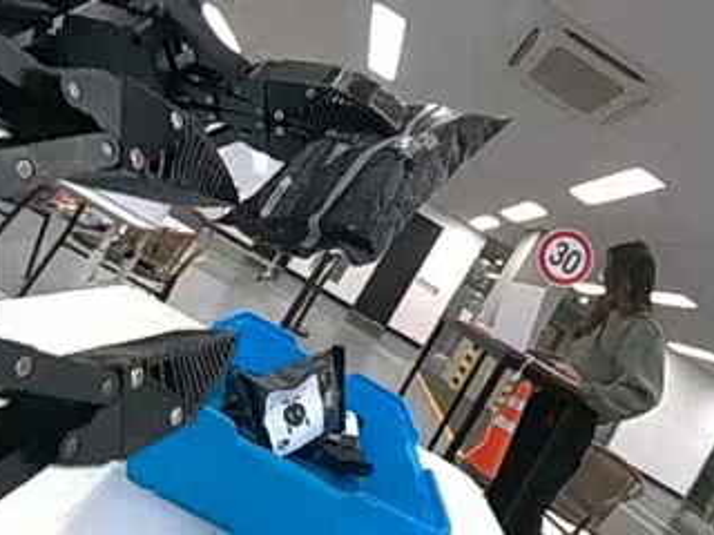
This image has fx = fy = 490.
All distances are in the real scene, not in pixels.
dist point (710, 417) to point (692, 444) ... 0.40 m
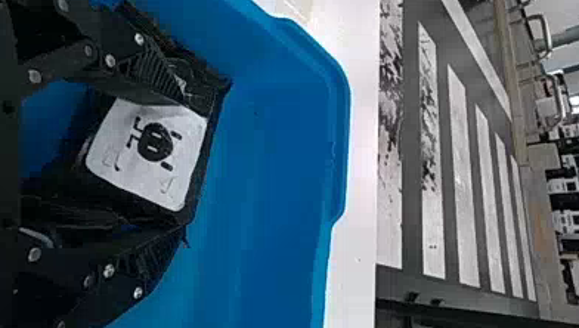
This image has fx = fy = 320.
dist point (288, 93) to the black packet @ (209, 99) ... 0.07 m
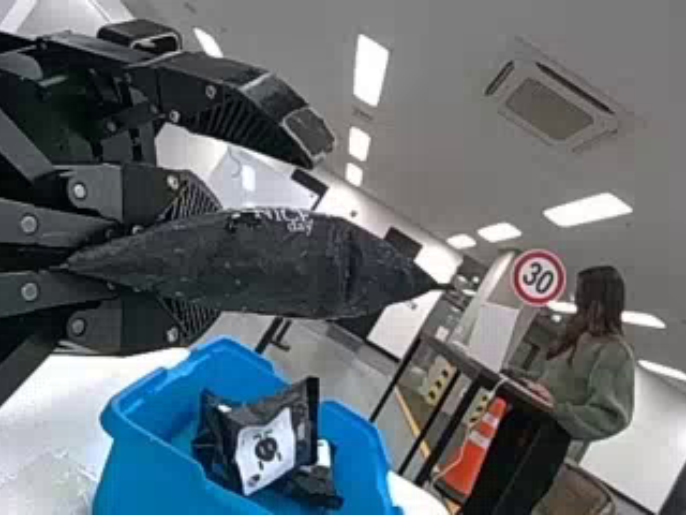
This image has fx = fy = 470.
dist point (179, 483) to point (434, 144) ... 4.46 m
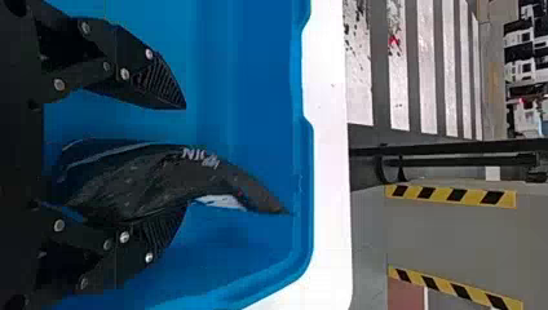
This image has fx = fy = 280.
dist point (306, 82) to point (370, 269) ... 1.98 m
